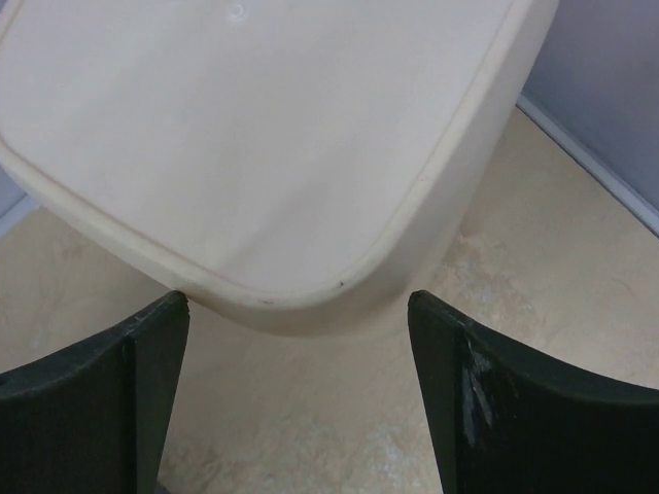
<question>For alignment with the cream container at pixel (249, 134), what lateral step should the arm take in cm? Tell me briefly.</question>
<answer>Should be 1.6cm to the left.</answer>
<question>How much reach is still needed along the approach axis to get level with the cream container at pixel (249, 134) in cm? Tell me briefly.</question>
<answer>4.1cm along the approach axis.</answer>
